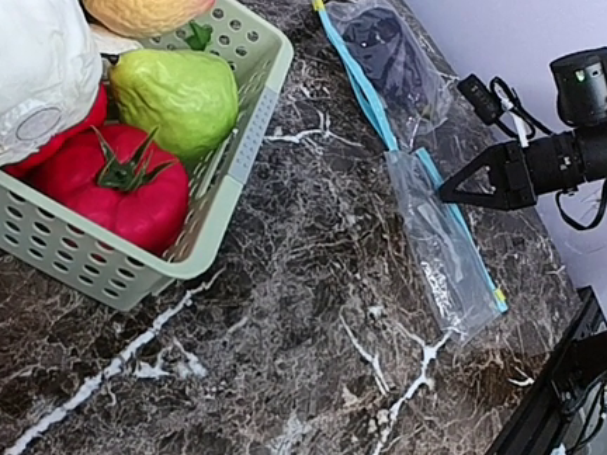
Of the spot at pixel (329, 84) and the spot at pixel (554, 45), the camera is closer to the spot at pixel (329, 84).
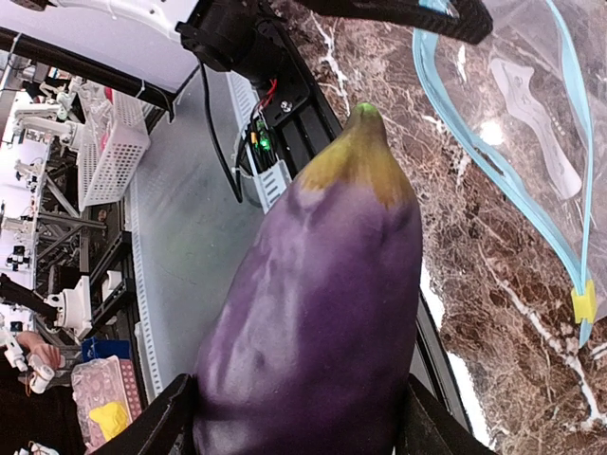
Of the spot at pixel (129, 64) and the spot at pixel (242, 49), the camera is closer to the spot at pixel (242, 49).
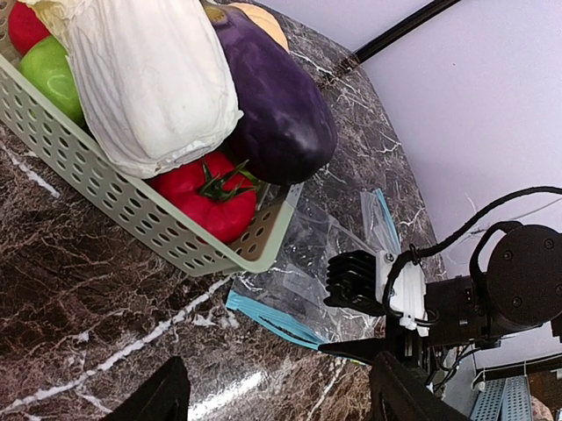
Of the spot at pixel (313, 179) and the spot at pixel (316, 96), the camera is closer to the spot at pixel (316, 96).
